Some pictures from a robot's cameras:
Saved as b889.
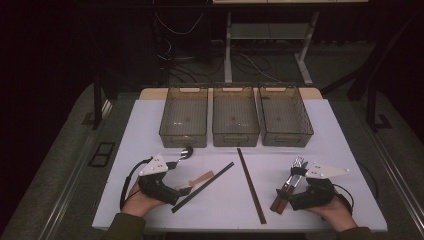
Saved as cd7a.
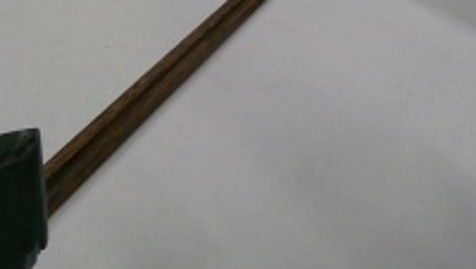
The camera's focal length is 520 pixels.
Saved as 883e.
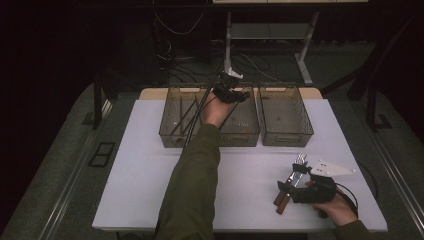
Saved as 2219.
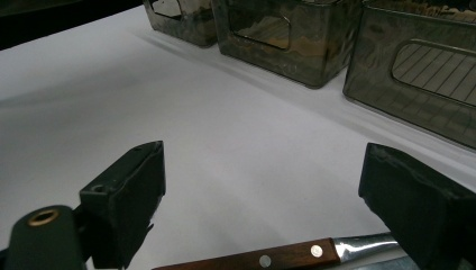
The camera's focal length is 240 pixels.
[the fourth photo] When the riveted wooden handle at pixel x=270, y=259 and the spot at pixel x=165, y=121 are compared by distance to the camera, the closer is the riveted wooden handle at pixel x=270, y=259.
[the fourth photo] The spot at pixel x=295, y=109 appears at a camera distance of 22 cm.
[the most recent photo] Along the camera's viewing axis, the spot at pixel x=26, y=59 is 39 cm out.
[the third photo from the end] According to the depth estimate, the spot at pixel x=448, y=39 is 19 cm from the camera.
